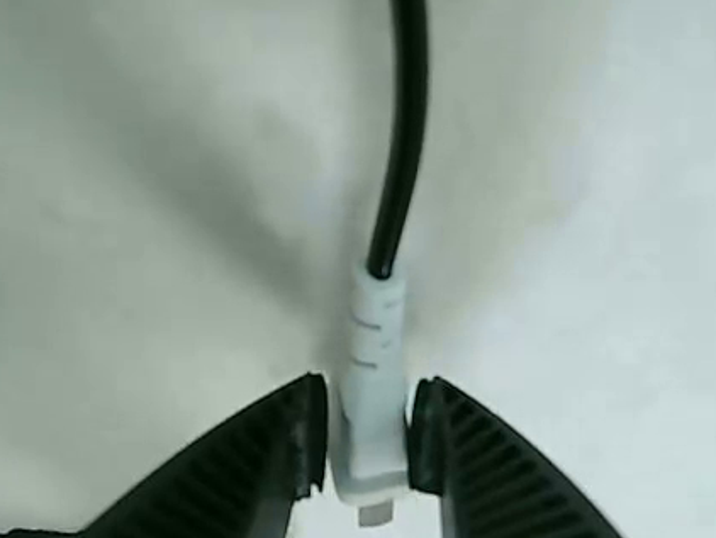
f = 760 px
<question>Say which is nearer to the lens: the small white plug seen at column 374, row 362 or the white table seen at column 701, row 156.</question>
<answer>the white table</answer>
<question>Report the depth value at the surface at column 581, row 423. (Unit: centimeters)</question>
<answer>13.3 cm</answer>
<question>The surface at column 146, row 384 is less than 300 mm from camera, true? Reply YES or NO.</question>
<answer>YES</answer>
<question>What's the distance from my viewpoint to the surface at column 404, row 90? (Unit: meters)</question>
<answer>0.091 m</answer>
